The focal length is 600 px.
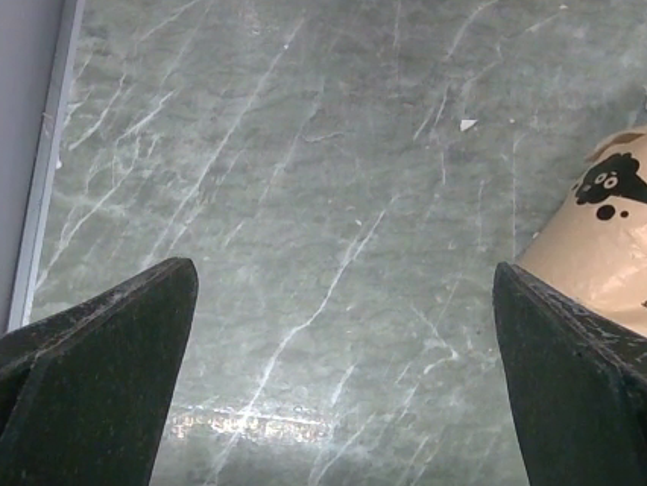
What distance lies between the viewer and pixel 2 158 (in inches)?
13.96

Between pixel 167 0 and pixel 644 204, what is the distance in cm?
29.9

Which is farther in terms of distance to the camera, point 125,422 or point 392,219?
point 392,219

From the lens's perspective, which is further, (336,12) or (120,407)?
(336,12)

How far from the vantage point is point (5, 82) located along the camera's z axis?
0.342 m

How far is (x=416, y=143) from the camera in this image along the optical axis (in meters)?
0.373

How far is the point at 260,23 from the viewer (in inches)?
14.39

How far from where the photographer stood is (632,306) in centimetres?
28.1

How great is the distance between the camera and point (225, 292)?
37.3cm

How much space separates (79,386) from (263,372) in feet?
0.965

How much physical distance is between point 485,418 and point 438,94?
21.0 cm

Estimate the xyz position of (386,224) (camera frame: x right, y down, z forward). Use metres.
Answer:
(0.040, -0.012, 0.374)

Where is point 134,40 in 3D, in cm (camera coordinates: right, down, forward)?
(-11.5, -12.4, 36.3)

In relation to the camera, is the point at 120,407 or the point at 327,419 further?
the point at 327,419

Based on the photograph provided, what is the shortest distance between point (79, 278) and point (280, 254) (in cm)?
12.1

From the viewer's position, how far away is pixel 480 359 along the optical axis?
0.381 m

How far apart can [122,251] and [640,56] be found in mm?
358

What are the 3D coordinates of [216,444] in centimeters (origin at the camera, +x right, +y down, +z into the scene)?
(-6.5, 12.3, 37.7)

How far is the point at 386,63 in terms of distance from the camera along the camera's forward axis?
369mm

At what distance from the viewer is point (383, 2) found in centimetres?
36.8

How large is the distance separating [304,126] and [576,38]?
0.189m
